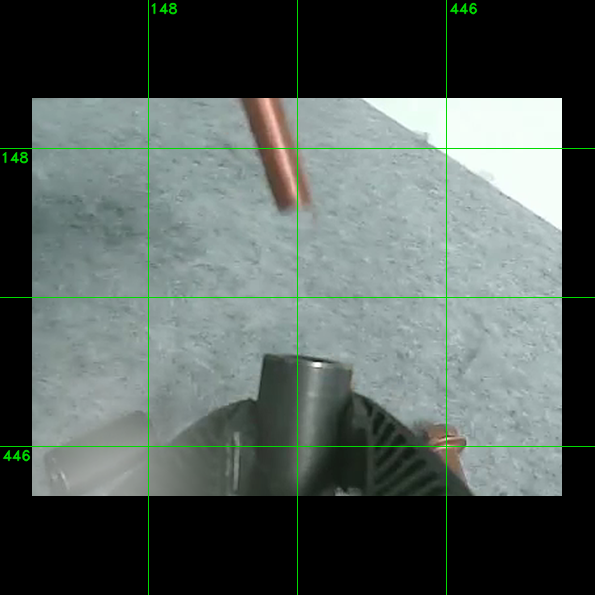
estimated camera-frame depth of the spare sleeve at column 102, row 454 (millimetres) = 199
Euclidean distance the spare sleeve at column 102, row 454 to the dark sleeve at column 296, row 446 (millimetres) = 100
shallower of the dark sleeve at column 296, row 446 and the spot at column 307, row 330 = dark sleeve at column 296, row 446
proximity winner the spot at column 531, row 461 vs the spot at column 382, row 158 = spot at column 531, row 461
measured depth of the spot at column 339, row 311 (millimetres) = 301
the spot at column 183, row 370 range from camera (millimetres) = 247
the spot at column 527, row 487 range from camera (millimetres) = 255
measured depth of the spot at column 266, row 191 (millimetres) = 360
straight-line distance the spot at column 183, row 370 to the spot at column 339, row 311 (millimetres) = 90
